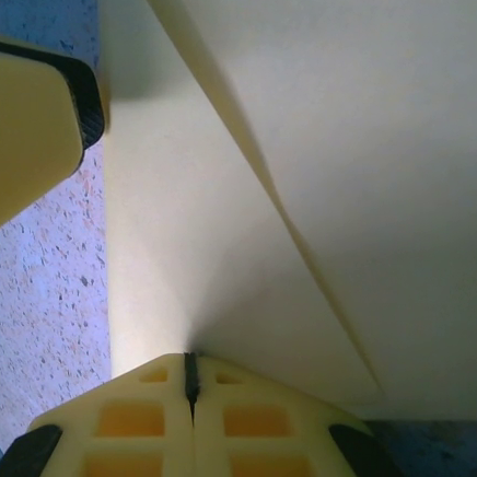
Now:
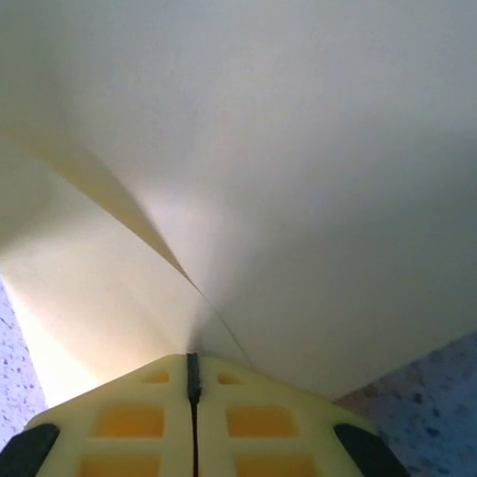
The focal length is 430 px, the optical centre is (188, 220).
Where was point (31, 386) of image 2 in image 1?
[85, 324]
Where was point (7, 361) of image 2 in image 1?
[61, 296]
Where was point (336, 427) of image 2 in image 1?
on the gripper
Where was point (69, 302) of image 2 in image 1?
[127, 214]
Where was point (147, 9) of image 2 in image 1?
out of view
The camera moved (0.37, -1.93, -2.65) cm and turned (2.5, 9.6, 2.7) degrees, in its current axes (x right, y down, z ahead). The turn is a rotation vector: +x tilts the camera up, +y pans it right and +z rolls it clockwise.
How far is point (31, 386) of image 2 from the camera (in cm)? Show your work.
In image 1: (85, 324)
Lens distortion: small
With the camera's turn undone = (85, 324) rotated by (-2.5, -9.6, -2.7) degrees = (9, 357)
Disparity in y = 357 - 386 = -29 px
Pixels from centre = 357 - 220 = 137 px
Depth = (focal length * move down - pixels from centre * move ahead) / disparity = (430 * (-1.93) - 137 * (-2.65)) / (-29) = (-829.9 - (-363.05)) / (-29) = -466.85 / (-29) = 16.1 cm
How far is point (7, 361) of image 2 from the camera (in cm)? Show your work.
In image 1: (61, 296)
Lens distortion: small
With the camera's turn undone = (61, 296) rotated by (-2.5, -9.6, -2.7) degrees = (-19, 330)
Disparity in y = 330 - 361 = -31 px
Pixels from centre = 330 - 220 = 110 px
Depth = (focal length * move down - pixels from centre * move ahead) / disparity = (430 * (-1.93) - 110 * (-2.65)) / (-31) = (-829.9 - (-291.5)) / (-31) = -538.4 / (-31) = 17.4 cm
